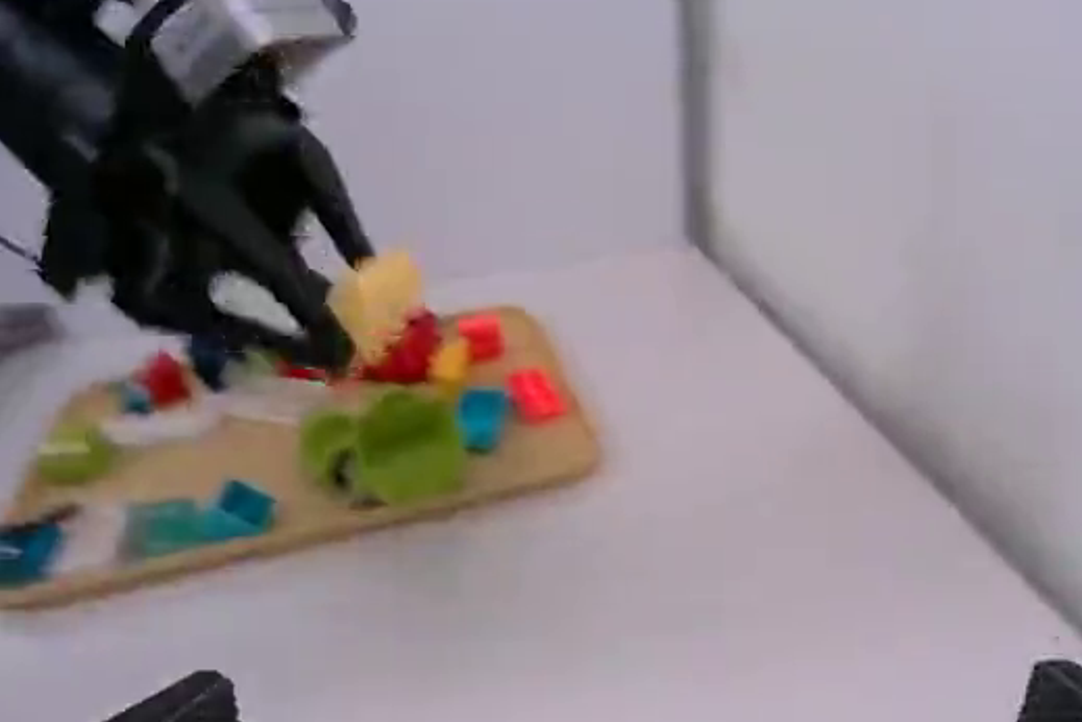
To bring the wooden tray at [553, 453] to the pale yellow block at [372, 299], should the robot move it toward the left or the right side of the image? left
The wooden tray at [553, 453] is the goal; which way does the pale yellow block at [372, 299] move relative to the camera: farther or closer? farther
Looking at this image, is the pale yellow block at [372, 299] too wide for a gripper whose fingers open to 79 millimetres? no
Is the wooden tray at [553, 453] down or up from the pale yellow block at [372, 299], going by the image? down
